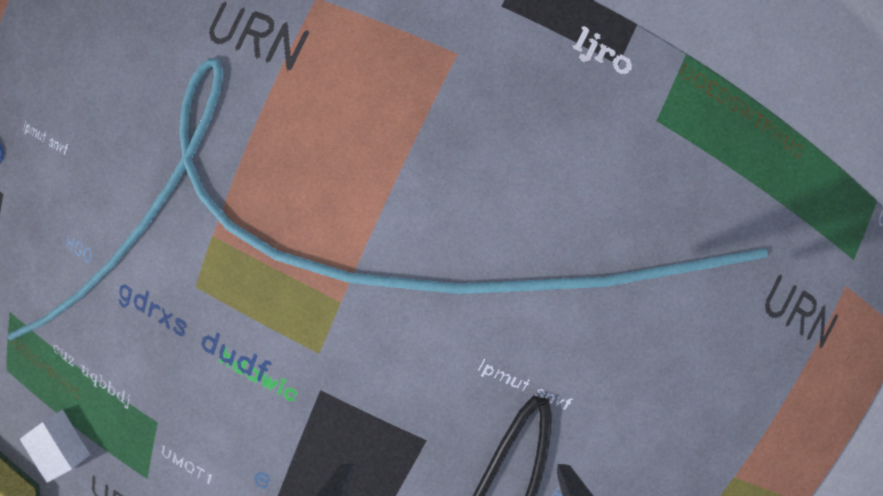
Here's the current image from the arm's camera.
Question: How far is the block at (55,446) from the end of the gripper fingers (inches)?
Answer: 13.0

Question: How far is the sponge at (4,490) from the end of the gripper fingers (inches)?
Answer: 17.2

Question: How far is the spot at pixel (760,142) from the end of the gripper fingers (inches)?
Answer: 9.3

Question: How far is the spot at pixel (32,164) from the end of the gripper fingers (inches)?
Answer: 13.7

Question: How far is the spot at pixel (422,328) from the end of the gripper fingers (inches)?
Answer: 5.0

